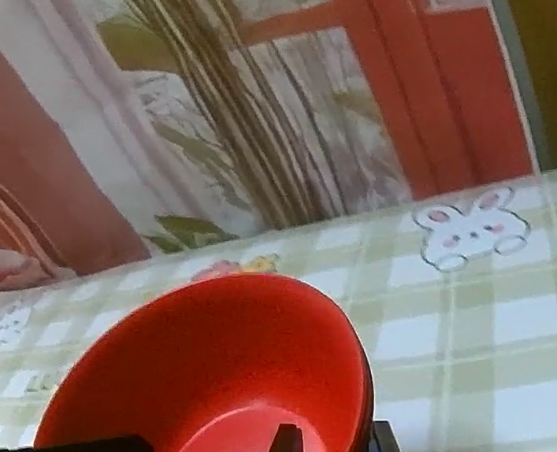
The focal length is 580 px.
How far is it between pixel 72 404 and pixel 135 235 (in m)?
0.46

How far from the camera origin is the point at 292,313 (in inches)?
7.06

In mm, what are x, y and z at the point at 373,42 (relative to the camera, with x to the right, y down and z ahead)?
(71, -145, 446)

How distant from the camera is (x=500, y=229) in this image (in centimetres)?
38.2

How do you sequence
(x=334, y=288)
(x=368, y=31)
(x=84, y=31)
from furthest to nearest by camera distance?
(x=84, y=31), (x=368, y=31), (x=334, y=288)

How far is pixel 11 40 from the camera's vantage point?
1.634 feet

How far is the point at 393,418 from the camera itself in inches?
11.19

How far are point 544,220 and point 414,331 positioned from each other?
12.5 centimetres

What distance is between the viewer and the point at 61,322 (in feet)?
1.78

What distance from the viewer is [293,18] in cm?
45.0

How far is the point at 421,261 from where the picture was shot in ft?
1.27

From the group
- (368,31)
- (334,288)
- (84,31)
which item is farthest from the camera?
(84,31)

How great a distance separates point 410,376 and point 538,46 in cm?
28.9

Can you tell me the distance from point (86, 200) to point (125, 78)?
15.8 cm

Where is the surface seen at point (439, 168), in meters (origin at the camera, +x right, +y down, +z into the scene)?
(0.135, -0.051, 0.490)

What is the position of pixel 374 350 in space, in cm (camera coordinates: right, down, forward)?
(5.5, 7.1, 33.3)

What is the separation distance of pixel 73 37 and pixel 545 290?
1.416 ft

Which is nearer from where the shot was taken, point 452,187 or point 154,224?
point 452,187

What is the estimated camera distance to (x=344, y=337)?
0.507 feet

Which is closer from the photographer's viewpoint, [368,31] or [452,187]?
[368,31]

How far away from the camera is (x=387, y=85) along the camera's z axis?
0.46 metres

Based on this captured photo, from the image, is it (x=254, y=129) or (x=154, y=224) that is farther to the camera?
(x=154, y=224)

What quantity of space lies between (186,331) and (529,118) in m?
0.36
